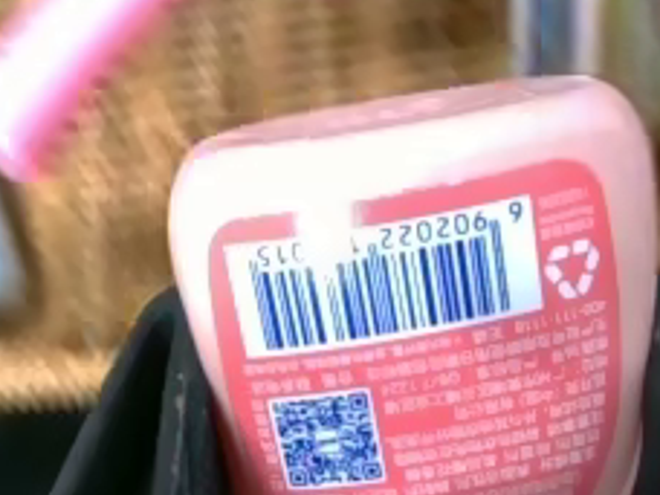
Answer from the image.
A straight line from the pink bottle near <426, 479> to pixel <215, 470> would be 0.022 m long.
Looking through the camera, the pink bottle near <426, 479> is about 0.096 m away.
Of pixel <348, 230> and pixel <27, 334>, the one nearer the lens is pixel <348, 230>.
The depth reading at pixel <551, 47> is 0.186 m.
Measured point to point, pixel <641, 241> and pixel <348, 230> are 0.032 m apart.
